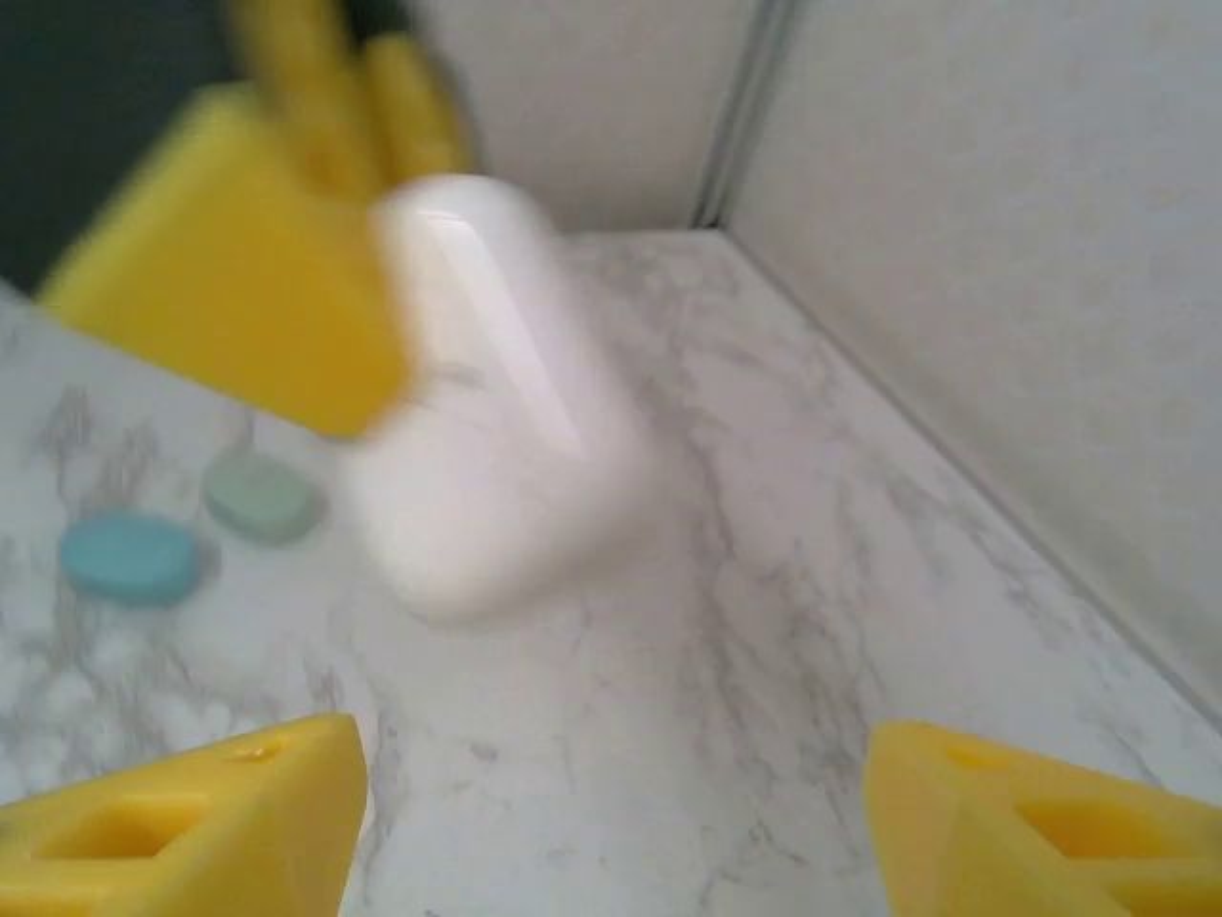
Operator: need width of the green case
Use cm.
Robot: approx. 4.4 centimetres
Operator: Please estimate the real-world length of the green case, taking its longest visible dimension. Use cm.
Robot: approx. 6.4 centimetres
